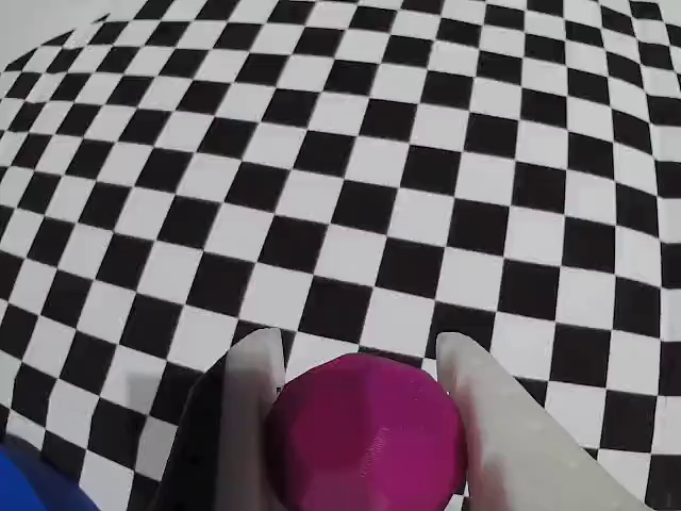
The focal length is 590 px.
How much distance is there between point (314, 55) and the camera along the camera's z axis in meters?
0.24

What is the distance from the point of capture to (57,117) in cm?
23.0

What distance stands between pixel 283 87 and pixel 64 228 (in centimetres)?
10.8

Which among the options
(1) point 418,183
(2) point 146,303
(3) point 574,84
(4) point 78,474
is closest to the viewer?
(4) point 78,474

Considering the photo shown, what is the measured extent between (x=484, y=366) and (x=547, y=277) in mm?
95

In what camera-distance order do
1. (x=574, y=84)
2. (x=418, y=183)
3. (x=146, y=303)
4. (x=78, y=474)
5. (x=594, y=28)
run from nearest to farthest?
(x=78, y=474) < (x=146, y=303) < (x=418, y=183) < (x=574, y=84) < (x=594, y=28)

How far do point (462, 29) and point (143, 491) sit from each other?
22.9 centimetres

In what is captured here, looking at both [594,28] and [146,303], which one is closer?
[146,303]

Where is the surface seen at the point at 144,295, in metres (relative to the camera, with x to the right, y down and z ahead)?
(-0.083, 0.015, 0.187)

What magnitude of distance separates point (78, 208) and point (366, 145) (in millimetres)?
119

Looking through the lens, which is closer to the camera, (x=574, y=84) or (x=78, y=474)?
(x=78, y=474)

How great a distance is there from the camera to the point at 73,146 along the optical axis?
8.69 inches

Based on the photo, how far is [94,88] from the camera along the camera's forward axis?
0.778 ft

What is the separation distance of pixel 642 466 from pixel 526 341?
5.9cm

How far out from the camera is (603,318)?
0.18 m

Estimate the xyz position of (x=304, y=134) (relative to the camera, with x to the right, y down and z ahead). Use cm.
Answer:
(-3.0, -4.5, 21.9)

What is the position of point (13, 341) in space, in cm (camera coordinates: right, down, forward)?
(-14.2, 3.4, 17.7)

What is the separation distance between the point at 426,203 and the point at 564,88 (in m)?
0.09

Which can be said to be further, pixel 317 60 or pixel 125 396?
pixel 317 60

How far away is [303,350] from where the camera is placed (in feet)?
0.58

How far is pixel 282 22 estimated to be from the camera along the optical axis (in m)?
0.25

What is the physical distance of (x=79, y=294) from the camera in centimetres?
18.7

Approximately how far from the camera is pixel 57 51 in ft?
0.84
